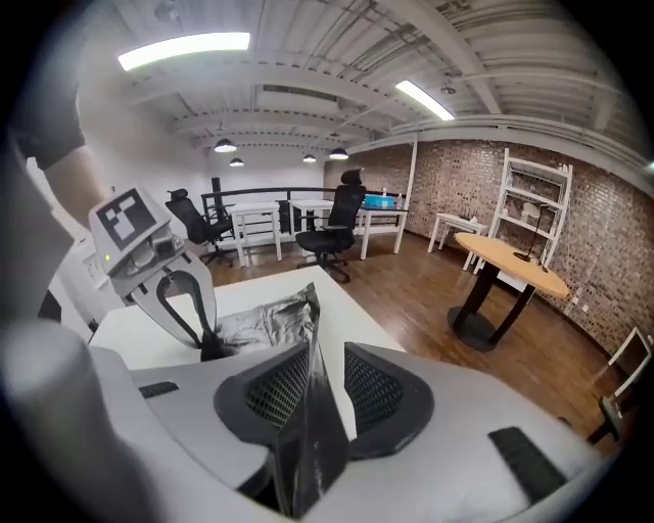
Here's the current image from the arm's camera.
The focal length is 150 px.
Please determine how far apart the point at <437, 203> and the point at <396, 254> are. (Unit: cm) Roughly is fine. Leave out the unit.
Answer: 176
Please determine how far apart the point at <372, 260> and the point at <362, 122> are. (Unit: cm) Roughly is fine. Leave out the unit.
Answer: 359
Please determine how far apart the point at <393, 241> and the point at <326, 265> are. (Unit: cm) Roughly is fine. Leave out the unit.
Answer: 192
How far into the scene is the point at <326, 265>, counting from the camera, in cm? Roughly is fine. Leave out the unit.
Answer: 184
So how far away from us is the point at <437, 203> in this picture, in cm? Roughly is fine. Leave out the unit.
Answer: 287
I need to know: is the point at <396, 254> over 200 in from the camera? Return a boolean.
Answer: False
